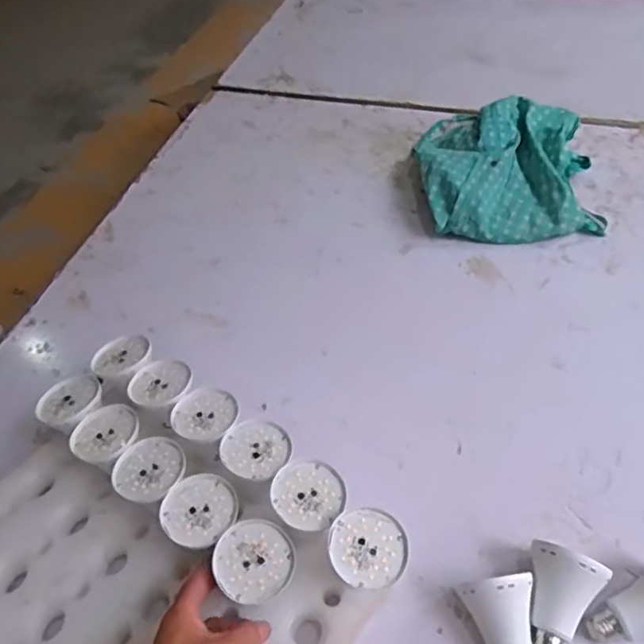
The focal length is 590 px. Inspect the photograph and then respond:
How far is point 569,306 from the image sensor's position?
74.2cm

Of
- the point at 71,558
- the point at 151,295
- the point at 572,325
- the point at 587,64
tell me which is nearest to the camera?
the point at 71,558

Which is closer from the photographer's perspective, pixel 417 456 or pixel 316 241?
pixel 417 456

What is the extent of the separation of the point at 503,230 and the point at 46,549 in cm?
66.3

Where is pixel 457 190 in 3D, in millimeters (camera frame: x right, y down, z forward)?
(186, -181, 807)

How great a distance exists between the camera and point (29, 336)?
0.773 m

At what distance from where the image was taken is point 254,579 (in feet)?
1.543

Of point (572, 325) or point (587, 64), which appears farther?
point (587, 64)

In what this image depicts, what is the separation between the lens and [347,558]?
1.554 ft

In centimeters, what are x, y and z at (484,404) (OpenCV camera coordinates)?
(18.2, 9.2, 66.4)

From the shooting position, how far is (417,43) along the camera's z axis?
4.051 ft

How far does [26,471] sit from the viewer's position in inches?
24.06

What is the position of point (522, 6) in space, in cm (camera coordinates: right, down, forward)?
(44.6, -70.1, 130.5)

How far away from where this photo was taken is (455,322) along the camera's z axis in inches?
29.00

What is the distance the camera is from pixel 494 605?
0.484 metres

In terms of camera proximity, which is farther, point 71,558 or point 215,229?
point 215,229

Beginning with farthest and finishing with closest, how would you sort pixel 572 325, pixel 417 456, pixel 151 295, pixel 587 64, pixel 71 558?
1. pixel 587 64
2. pixel 151 295
3. pixel 572 325
4. pixel 417 456
5. pixel 71 558

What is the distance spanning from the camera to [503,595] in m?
0.484

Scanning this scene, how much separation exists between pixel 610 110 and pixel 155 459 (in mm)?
1055

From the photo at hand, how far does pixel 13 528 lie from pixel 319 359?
366mm

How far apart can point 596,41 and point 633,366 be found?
872mm

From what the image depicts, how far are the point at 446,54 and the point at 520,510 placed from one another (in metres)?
0.990
